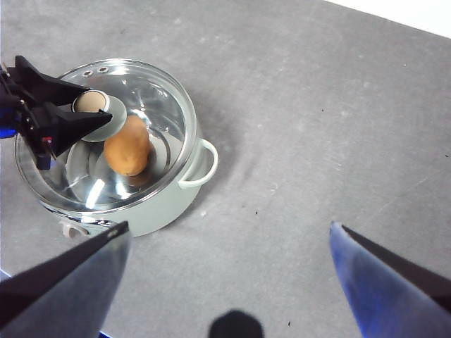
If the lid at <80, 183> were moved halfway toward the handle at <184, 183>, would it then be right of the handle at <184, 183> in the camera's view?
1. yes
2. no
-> 2
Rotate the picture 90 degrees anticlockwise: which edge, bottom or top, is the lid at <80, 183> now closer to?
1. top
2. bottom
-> 2
